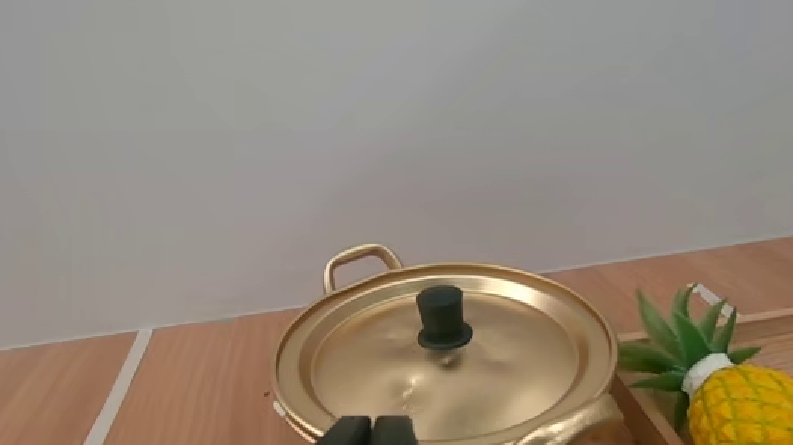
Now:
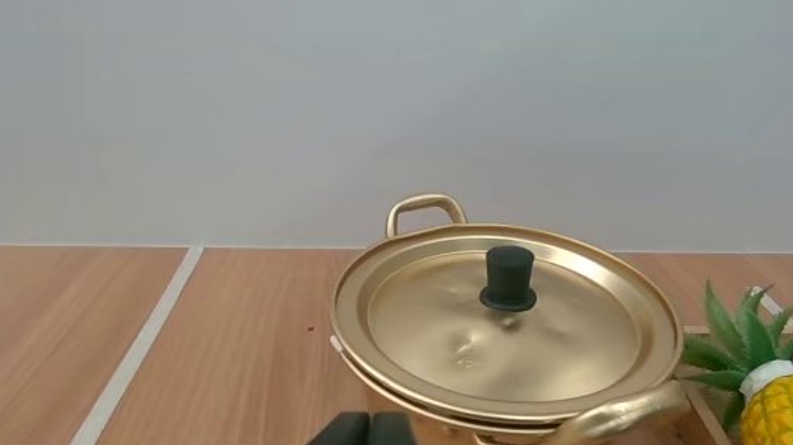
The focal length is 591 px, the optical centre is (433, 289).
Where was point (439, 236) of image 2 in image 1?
[374, 284]
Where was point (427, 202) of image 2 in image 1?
[360, 253]
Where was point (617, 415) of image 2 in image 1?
[551, 437]
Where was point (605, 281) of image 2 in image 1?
[539, 303]
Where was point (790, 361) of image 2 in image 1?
[724, 353]
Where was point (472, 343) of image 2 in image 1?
[413, 387]
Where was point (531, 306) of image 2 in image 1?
[468, 341]
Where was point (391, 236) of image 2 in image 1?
[328, 292]
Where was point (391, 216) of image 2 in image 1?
[326, 272]
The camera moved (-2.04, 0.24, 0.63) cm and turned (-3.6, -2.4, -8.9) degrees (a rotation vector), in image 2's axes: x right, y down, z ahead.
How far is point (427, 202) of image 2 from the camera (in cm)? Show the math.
Same point in image 1: (360, 253)
Lens distortion: small
Without the rotation = (360, 253) rotated by (3.6, 2.4, 8.9) degrees = (394, 207)
Parallax in x = 394 - 427 = -33 px
Pixels from centre = 394 - 433 = -39 px
Depth = (focal length × move right - pixels from centre × move ahead) / parallax = (591 × (-2.04) - (-39) × 0.63) / (-33) = (-1205.64 - (-24.57)) / (-33) = -1181.07 / (-33) = 35.8 cm
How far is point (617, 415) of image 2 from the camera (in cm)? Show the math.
Same point in image 1: (551, 437)
Lens distortion: small
Without the rotation = (551, 437) rotated by (3.6, 2.4, 8.9) degrees = (554, 417)
Parallax in x = 554 - 617 = -63 px
Pixels from centre = 554 - 433 = 121 px
Depth = (focal length × move right - pixels from centre × move ahead) / parallax = (591 × (-2.04) - 121 × 0.63) / (-63) = (-1205.64 - 76.23) / (-63) = -1281.87 / (-63) = 20.3 cm
